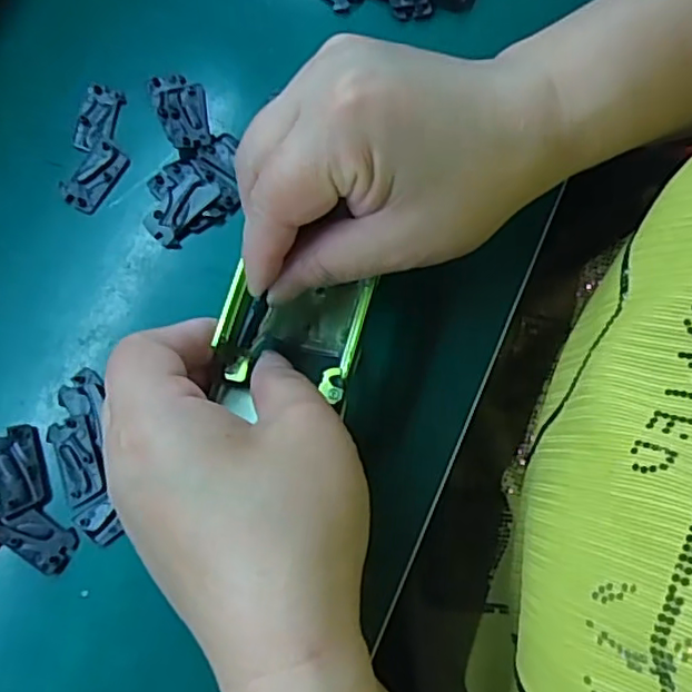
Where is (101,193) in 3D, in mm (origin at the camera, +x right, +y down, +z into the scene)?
(-109, -69, 312)

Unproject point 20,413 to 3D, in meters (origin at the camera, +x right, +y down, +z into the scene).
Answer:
(-0.135, 0.028, 0.288)

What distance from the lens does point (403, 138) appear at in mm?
215

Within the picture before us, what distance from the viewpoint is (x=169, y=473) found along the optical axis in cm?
20.3

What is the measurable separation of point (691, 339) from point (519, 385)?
0.518 ft

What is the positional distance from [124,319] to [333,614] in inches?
6.45

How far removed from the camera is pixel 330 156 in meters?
0.22

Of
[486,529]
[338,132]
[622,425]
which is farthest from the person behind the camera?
[486,529]

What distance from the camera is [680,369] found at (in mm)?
191

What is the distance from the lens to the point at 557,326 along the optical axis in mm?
345

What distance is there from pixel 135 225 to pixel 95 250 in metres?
0.02

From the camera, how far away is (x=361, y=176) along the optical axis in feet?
0.72

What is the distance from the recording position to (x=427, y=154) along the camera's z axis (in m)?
0.22

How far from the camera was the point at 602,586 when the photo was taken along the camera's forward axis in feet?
0.57

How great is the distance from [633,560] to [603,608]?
0.01m

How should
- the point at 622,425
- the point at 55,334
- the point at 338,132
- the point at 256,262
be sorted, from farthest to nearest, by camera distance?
the point at 55,334
the point at 256,262
the point at 338,132
the point at 622,425

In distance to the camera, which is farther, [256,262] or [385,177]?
[256,262]

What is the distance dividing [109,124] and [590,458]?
10.07 inches

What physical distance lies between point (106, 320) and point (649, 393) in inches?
8.52

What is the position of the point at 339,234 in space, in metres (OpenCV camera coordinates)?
(-0.002, -0.040, 0.248)

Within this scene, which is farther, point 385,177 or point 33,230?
point 33,230

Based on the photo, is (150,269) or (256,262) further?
(150,269)

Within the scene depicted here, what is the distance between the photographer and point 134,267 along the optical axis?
1.003 feet
